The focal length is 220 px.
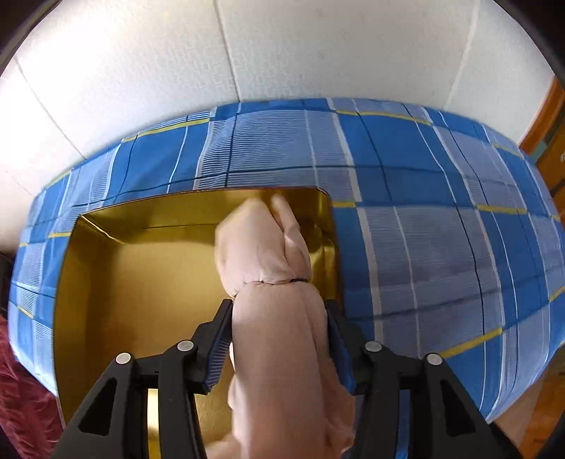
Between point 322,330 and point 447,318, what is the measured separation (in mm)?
159

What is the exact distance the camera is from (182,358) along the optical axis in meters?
0.067

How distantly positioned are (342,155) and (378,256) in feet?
0.420

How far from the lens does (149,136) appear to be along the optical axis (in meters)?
0.307

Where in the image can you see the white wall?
(141,71)

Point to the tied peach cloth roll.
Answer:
[279, 318]

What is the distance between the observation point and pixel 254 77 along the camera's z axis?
0.260m

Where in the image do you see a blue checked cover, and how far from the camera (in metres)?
(424, 247), 0.184 metres

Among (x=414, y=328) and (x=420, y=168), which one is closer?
(x=414, y=328)

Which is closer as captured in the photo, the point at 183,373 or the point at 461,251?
the point at 183,373

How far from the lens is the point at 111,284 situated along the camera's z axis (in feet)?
0.680

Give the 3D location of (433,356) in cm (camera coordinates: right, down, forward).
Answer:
(6.2, 4.5, 6.2)

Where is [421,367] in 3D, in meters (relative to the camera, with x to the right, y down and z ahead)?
(0.056, 0.048, 0.060)

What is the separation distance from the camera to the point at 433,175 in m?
0.215

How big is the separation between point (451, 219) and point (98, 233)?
0.438 m

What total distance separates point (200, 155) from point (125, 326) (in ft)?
0.774

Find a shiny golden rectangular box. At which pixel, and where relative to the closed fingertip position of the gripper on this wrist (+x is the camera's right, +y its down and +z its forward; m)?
(141, 282), offset (-0.152, 0.007, 0.075)

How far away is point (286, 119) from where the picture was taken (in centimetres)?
27.0

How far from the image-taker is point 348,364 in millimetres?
70

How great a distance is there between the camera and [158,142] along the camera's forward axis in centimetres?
29.5

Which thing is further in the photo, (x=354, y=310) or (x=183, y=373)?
(x=354, y=310)
